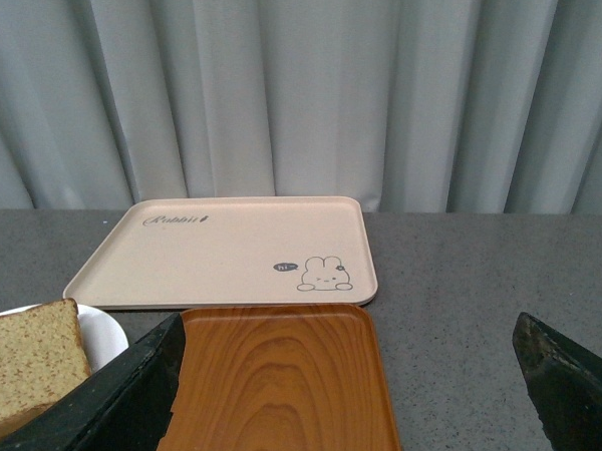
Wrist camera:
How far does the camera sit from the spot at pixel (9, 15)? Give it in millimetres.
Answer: roughly 529 mm
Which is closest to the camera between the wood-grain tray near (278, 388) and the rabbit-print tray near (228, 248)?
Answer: the wood-grain tray
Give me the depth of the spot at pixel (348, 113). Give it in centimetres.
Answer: roughly 58.9 cm
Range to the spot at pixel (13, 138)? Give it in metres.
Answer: roughly 0.648 m
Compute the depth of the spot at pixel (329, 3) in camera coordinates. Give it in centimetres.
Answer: roughly 51.5 cm
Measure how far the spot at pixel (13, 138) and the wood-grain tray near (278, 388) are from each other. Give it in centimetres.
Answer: roughly 60.0 cm
